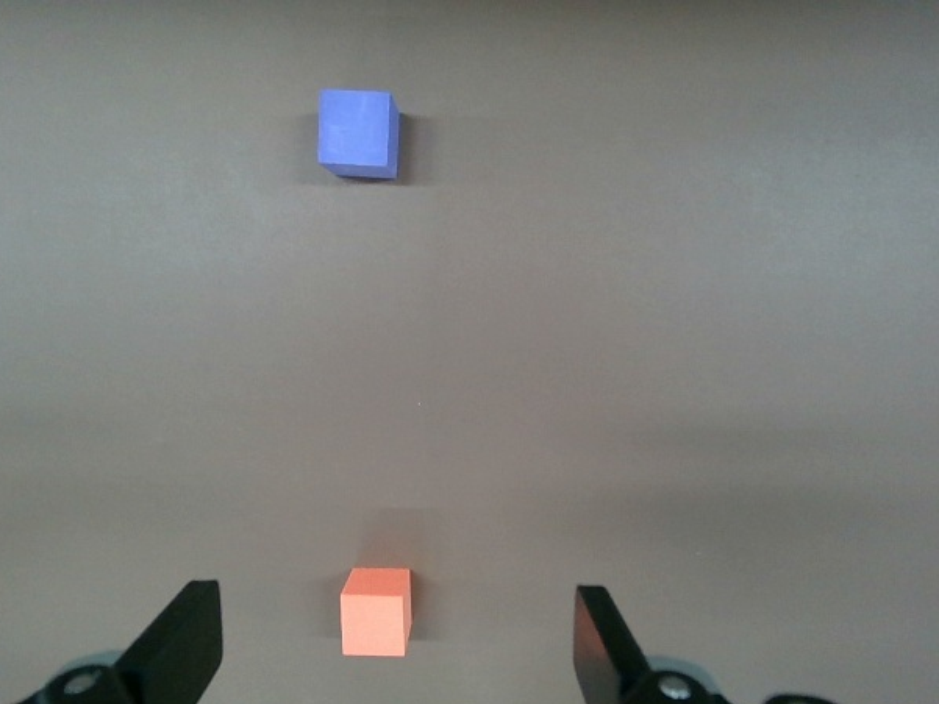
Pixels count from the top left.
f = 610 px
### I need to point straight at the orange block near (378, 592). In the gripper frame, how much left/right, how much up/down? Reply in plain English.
The in-plane displacement from the gripper axis to the orange block near (378, 592) amounts to 4.8 cm to the left and 19.7 cm down.

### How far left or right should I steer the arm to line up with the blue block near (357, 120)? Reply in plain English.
The TCP must translate sideways to align with the blue block near (357, 120), by 5.8 cm to the left.

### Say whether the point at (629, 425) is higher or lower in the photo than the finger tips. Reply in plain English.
The point at (629, 425) is higher in the photo.

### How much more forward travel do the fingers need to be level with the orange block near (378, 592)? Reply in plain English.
The along-axis distance from the fingertips to the orange block near (378, 592) works out to 40.1 cm.

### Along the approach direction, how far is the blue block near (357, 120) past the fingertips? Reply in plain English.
To be level with the blue block near (357, 120), the gripper must still advance 37.2 cm.

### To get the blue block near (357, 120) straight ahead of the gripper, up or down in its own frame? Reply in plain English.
In the gripper's frame, the vertical direction toward the blue block near (357, 120) is up.

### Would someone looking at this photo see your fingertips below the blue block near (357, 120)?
Yes.

